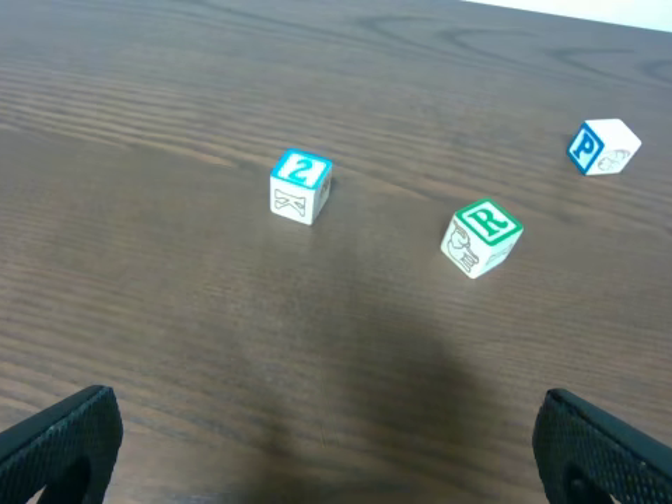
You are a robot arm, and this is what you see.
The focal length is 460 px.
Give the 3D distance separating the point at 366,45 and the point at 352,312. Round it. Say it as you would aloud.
Thirty centimetres.

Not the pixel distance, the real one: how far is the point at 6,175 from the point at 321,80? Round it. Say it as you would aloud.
Twenty-five centimetres.

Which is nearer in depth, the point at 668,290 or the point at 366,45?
The point at 668,290.

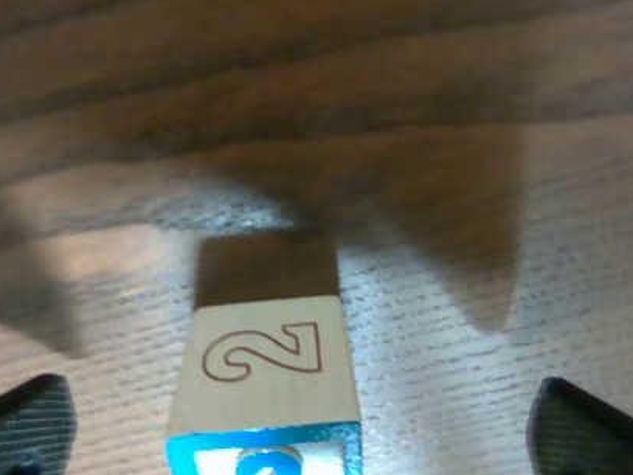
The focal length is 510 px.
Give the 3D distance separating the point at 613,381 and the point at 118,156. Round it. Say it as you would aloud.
Eleven centimetres.

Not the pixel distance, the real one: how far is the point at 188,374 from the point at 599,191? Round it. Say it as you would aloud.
Eight centimetres.

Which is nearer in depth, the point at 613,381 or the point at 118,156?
The point at 118,156.

